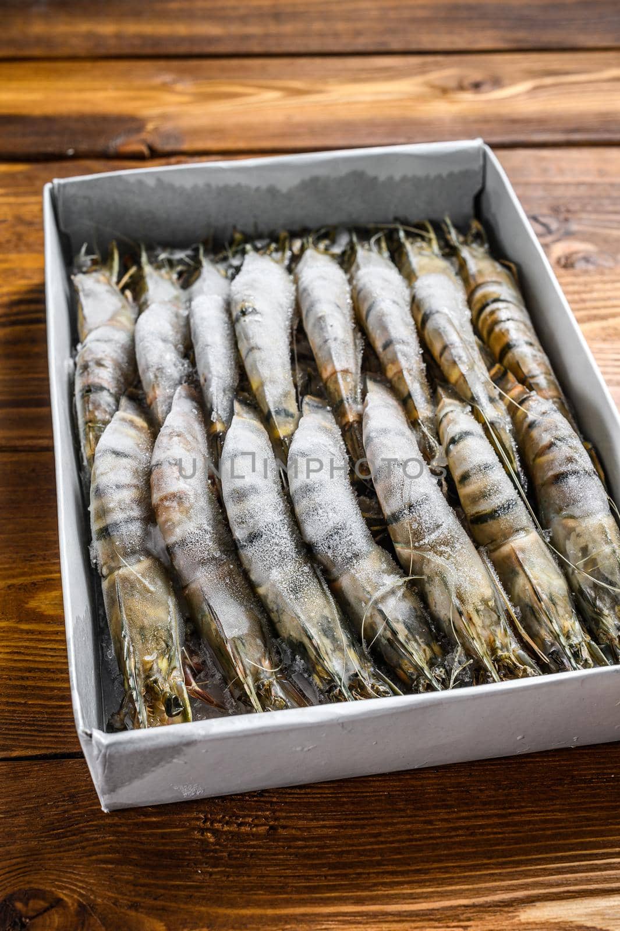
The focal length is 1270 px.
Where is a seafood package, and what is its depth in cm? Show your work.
Position in the image: (333, 475)
Edges: (76, 370), (616, 590)
Span in pixels = √((616 − 76)² + (590 − 370)²) = 583 px
Actual span ≈ 21.3 cm
Depth = focal length × actual span ÷ span in pixels = 1270 × 21.3 ÷ 583 = 46.4 cm
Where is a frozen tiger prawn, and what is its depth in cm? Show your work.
Position in the image: (135, 575)
Edges: (121, 401), (155, 725)
Span in pixels = √((155 − 121)² + (725 − 401)²) = 326 px
Actual span ≈ 11.4 cm
Depth = focal length × actual span ÷ span in pixels = 1270 × 11.4 ÷ 326 = 44.4 cm
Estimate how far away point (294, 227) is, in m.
0.583
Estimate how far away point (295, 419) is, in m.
0.487
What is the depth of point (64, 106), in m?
0.666
